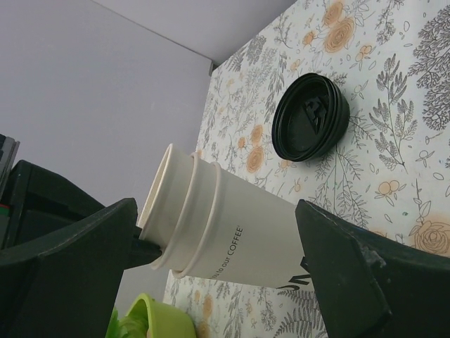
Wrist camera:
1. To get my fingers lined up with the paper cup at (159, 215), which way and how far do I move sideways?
left by 3.3 cm
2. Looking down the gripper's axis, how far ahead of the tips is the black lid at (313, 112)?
14.6 cm
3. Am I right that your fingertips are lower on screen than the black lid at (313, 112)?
yes
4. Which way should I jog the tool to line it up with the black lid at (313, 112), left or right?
right
